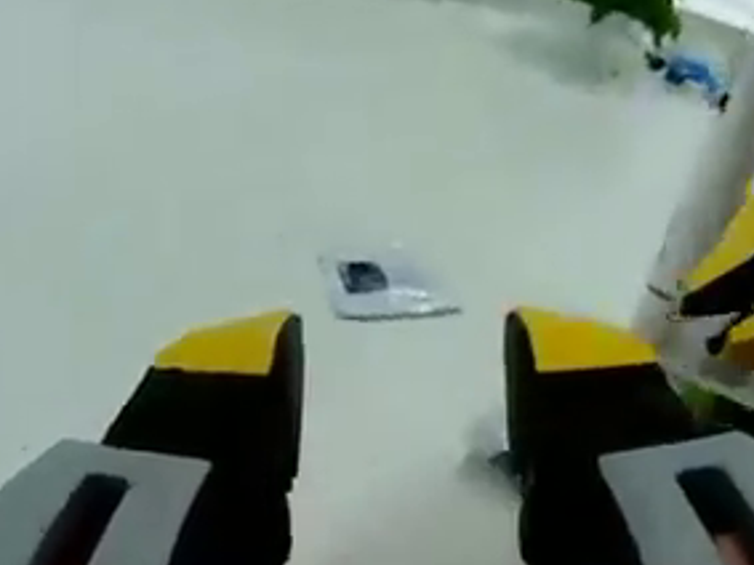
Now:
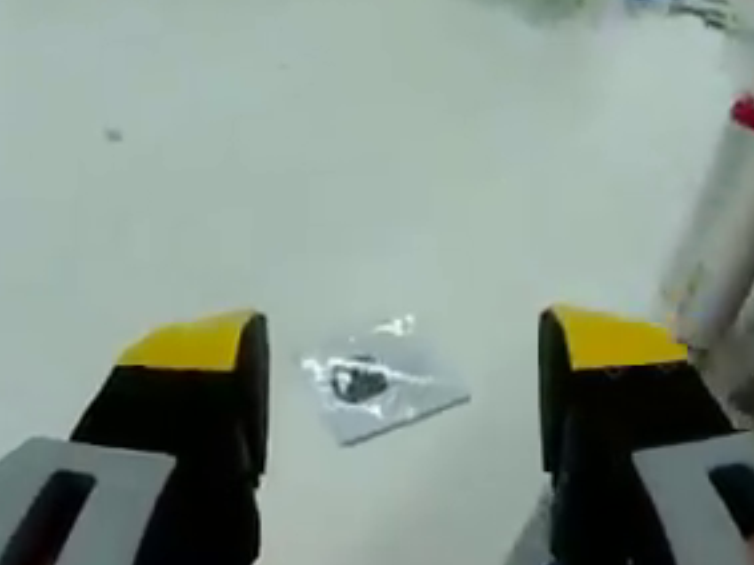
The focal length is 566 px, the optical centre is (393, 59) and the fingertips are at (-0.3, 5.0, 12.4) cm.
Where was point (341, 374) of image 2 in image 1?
[347, 268]
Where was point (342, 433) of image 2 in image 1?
[346, 309]
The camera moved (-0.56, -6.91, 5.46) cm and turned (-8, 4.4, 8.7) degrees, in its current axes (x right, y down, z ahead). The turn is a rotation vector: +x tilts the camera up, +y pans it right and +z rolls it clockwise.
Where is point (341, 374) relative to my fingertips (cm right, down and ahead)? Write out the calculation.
Match in image 1: (347, 268)
Lens distortion: too large to triangulate
Depth by eye: about 22.6 cm
Right of the camera: about -2.4 cm
Down from the camera: about 14.2 cm
From the fingertips = (right, down, depth) - fingertips = (-2.4, 14.2, 22.6) - (-0.3, 5.0, 12.4) = (-2.1, 9.2, 10.2) cm
Would closing now pinch that exact spot? no
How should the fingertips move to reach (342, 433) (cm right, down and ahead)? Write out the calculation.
Match in image 1: (346, 309)
Lens distortion: too large to triangulate
Depth by eye: about 19.5 cm
Right of the camera: about -2.1 cm
Down from the camera: about 15.3 cm
From the fingertips = (right, down, depth) - fingertips = (-2.1, 15.3, 19.5) - (-0.3, 5.0, 12.4) = (-1.8, 10.3, 7.1) cm
Would closing now pinch that exact spot? no
